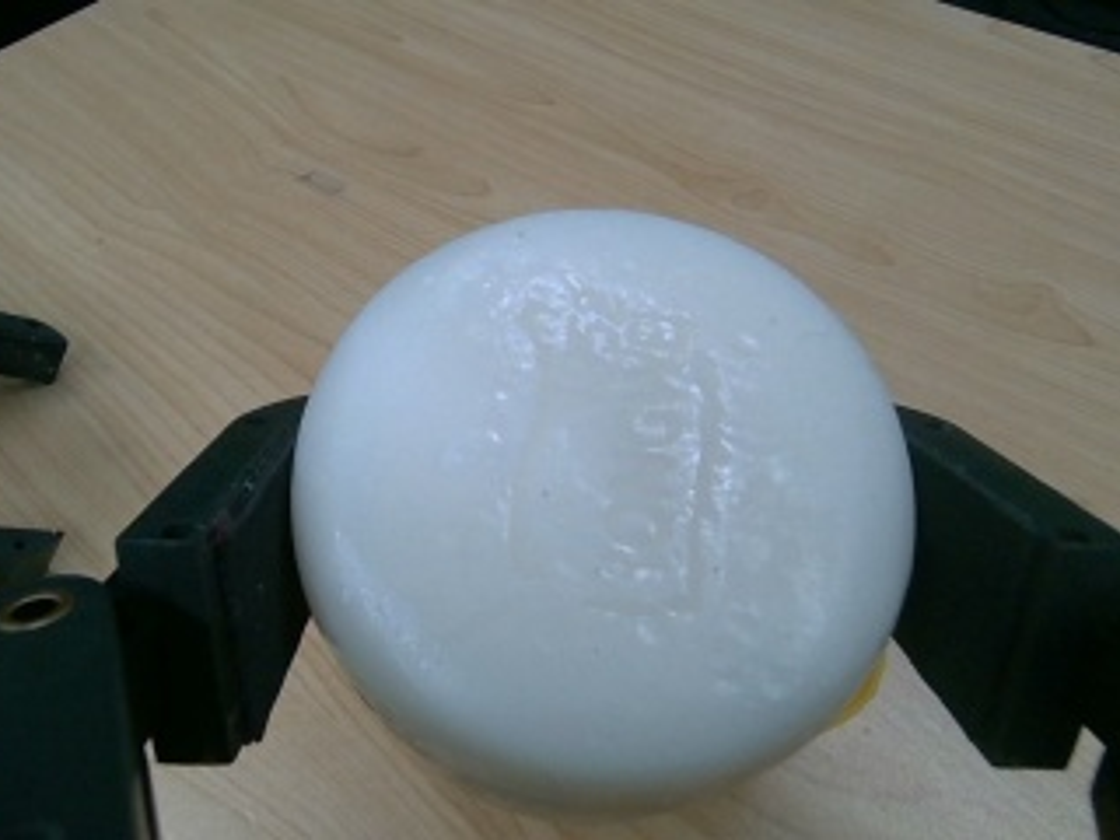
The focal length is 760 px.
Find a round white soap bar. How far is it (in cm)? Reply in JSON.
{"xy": [607, 488], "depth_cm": 7.3}
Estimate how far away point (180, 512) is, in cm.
7.1
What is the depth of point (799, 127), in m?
0.319
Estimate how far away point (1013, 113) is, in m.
0.314
